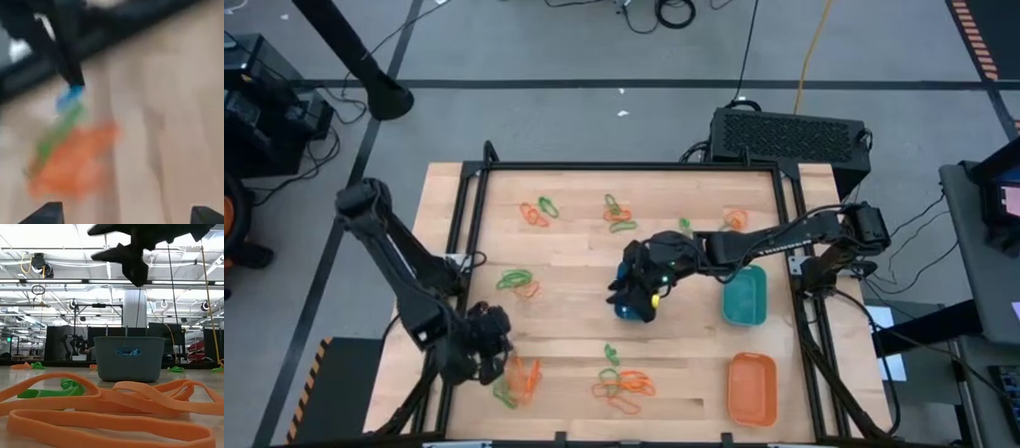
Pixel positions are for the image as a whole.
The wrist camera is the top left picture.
Question: Please compute the straight-line distance between pixel (74, 206) and pixel (38, 96).
1. 0.205 m 2. 0.138 m
Answer: 1

Question: What's the camera's distance to pixel (38, 96)?
1. 1.177 m 2. 0.258 m 3. 0.551 m 4. 0.120 m
Answer: 3

Question: how far apart pixel (97, 181) and pixel (79, 136)
1. 0.040 m 2. 0.070 m 3. 0.013 m 4. 0.023 m
Answer: 2

Question: From the viewpoint of this shot, is pixel (210, 61) under 0.9 m away?
1. Yes 2. No
Answer: 1

Question: how far pixel (86, 223) from pixel (210, 61)
1. 0.385 m 2. 0.209 m
Answer: 2

